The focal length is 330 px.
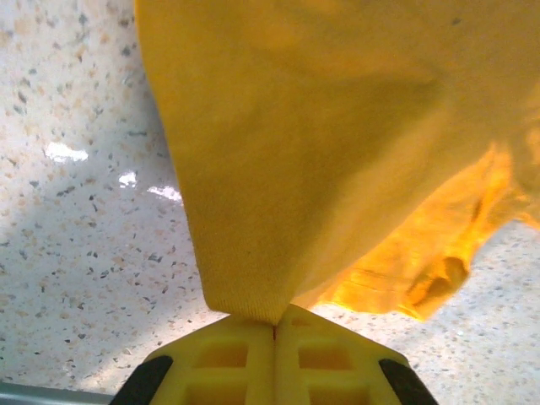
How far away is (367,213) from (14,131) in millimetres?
130

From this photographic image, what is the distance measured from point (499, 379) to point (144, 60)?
0.315 meters

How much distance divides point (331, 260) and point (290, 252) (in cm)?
3.4

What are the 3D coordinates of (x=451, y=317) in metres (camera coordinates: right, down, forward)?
(0.113, 0.072, 0.202)

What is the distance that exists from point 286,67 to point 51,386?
181 millimetres

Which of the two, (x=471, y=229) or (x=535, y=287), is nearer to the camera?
(x=471, y=229)

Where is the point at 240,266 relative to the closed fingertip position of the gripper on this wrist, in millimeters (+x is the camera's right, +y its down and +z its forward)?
(-10, -16, 2)

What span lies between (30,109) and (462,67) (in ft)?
0.523

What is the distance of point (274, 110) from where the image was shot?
0.119 metres

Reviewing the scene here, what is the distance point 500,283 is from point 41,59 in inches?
9.88

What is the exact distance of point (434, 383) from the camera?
230mm

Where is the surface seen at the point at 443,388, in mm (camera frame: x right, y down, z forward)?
(126, 135, 236)

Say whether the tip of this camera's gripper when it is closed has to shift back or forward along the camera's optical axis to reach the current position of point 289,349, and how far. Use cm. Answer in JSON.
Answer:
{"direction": "back", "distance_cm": 2.7}

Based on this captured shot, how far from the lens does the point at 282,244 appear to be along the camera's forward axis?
0.103m

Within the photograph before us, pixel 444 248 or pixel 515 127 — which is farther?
pixel 444 248

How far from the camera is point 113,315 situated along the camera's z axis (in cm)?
14.7

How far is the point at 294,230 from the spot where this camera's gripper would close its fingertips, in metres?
0.030

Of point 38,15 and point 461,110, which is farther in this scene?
point 461,110

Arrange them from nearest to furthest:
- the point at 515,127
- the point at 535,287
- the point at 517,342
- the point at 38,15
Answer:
the point at 38,15 < the point at 515,127 < the point at 535,287 < the point at 517,342

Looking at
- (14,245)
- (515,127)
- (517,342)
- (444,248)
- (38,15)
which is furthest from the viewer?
(517,342)

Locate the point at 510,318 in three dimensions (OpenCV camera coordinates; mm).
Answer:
(160, 77, 216)

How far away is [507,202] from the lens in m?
0.162

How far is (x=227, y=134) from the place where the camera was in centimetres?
11.7

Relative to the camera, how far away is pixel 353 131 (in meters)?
0.124

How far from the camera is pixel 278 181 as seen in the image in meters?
0.116

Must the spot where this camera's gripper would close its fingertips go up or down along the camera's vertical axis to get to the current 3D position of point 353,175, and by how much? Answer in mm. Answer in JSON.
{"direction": "up", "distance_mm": 44}

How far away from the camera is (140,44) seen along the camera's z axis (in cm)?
10.3
